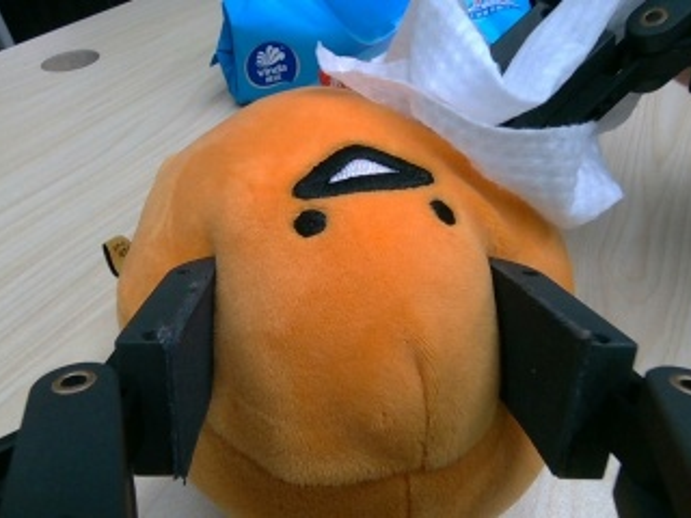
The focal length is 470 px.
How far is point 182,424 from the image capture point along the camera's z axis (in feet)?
0.22

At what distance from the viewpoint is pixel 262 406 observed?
7.8 centimetres

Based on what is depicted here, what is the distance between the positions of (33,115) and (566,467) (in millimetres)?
384

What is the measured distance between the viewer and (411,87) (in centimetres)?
9.9

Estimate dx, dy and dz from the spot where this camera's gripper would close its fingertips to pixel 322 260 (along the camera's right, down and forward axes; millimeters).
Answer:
(-5, -7, -32)

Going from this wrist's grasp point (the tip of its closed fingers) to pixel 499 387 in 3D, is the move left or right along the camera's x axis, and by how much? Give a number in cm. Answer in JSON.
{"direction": "right", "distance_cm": 2.8}

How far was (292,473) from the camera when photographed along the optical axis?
7.7 centimetres

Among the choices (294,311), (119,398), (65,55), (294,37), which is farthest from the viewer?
(65,55)

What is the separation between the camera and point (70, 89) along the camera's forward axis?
35.2 centimetres

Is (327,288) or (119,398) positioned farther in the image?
(327,288)

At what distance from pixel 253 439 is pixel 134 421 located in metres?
0.02

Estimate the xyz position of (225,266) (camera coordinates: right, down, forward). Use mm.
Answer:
(-22, 1, 85)

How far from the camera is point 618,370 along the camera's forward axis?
70 millimetres

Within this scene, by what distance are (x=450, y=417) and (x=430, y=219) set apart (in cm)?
3.5

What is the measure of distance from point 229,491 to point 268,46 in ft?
0.90

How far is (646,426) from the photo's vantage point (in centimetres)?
6.5

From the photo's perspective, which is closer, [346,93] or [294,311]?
[294,311]

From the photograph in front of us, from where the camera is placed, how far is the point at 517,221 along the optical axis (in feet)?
0.34

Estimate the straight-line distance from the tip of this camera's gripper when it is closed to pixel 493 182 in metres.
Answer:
0.04

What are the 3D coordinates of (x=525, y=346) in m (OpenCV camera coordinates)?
(0.031, 0.015, 0.082)

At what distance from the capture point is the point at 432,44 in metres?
0.11

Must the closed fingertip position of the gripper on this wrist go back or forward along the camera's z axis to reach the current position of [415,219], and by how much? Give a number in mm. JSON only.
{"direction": "back", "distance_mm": 27}

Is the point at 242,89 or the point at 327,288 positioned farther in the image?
the point at 242,89

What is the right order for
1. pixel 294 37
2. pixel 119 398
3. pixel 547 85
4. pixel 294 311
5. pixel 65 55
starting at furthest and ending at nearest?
pixel 65 55 → pixel 294 37 → pixel 547 85 → pixel 294 311 → pixel 119 398

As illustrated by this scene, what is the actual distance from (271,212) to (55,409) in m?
0.05

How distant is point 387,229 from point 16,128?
0.34 meters

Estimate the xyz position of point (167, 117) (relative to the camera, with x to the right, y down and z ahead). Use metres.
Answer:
(-0.124, -0.099, 0.317)
